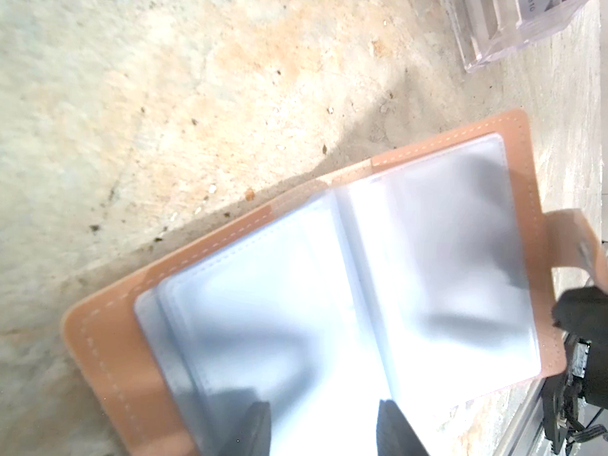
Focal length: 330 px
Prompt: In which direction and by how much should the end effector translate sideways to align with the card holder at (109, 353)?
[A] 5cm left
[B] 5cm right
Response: A

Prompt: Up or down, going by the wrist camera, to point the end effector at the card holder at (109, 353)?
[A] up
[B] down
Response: A

